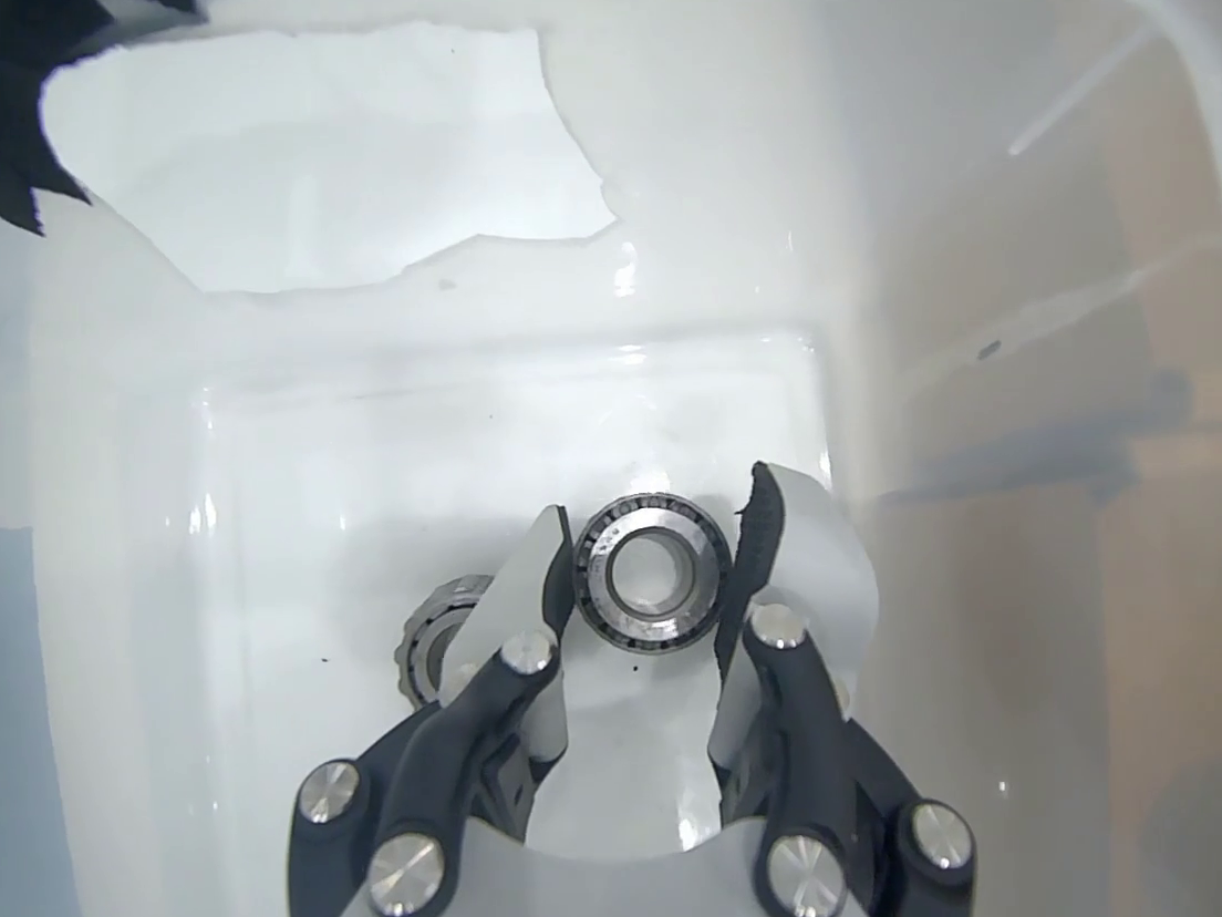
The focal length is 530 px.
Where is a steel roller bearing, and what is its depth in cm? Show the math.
Location: (650, 559)
Endpoints: (632, 651), (666, 494)
Size in pixels = sqrt((666 - 632)**2 + (651 - 494)**2) = 161 px
Actual size ~ 3.7 cm
Distance = focal length * actual size / size in pixels = 530 * 3.7 / 161 = 12.2 cm
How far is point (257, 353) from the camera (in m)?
0.136
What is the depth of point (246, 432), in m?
0.136
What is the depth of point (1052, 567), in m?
0.083
